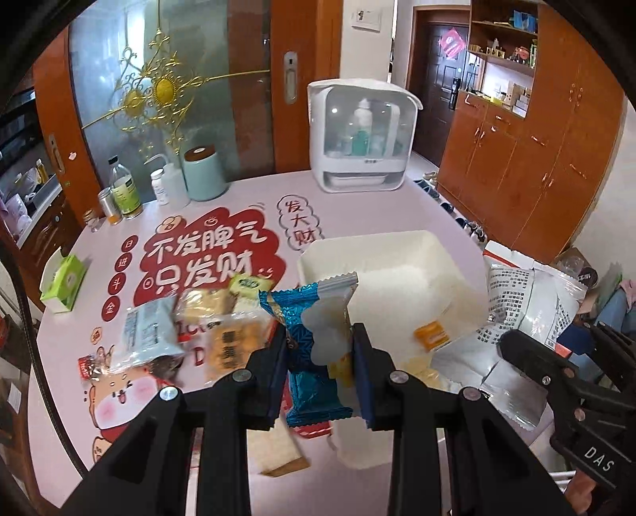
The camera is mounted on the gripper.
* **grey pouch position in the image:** (150, 329)
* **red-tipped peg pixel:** not in this picture
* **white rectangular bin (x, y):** (373, 254)
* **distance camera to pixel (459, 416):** 5.8cm
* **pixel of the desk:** (247, 191)
